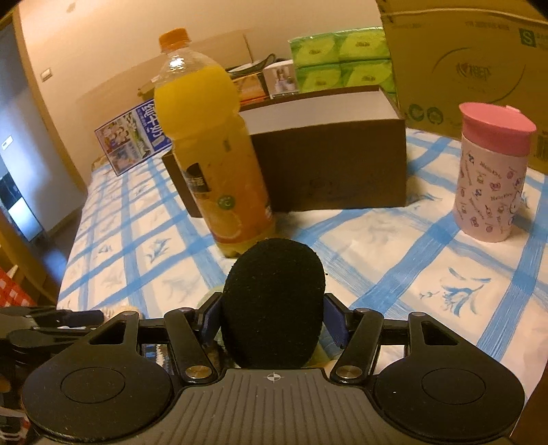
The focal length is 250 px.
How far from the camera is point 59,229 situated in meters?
2.234

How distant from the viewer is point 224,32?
56.54 inches

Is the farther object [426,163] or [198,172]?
[426,163]

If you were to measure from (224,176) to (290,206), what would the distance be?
0.415ft

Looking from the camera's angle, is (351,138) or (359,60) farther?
(359,60)

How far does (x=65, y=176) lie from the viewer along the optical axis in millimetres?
2055

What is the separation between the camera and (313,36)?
0.486 m

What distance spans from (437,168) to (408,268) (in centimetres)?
22.1

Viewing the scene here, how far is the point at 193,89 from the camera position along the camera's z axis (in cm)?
20.0

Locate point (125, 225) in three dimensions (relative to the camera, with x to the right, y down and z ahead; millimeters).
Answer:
(-322, -24, 490)

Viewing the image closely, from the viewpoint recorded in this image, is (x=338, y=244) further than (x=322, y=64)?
No

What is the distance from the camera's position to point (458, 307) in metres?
0.177

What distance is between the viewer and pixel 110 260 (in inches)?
15.75

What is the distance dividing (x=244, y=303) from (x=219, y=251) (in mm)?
218

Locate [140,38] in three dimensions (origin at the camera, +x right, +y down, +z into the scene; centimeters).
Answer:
(-90.9, -136.0, 117.4)

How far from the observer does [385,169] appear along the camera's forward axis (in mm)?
273

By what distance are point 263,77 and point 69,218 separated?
9.210 ft

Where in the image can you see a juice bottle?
[212,164]
